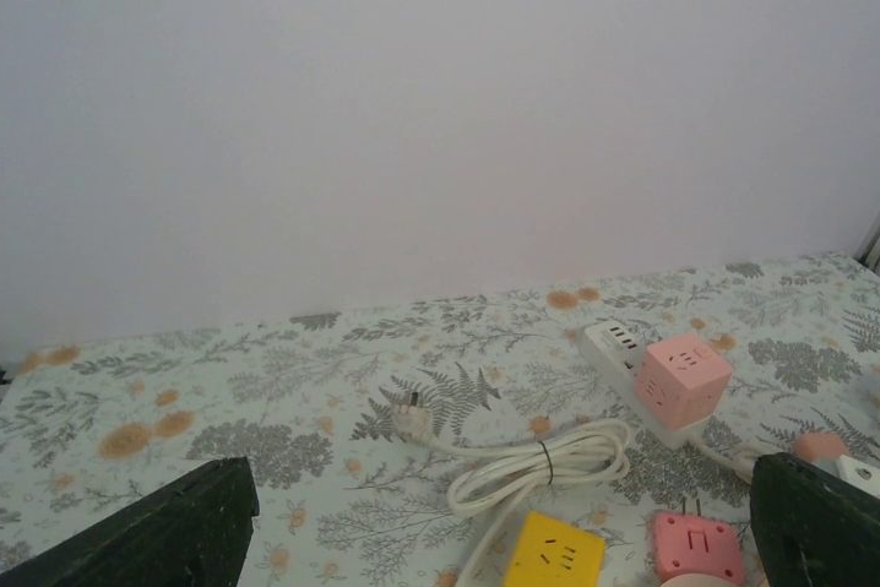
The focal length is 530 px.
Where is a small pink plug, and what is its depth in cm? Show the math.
Position in the image: (697, 542)
Opposite edges: (656, 547), (740, 550)
Size in pixels = √((740 - 656)² + (550 - 547)²) = 84 px
Real size ≈ 6.7 cm
Depth = focal length × real size / size in pixels = 530 × 6.7 / 84 = 42.3 cm
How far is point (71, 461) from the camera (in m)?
0.463
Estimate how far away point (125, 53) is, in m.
0.429
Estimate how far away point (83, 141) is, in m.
0.460
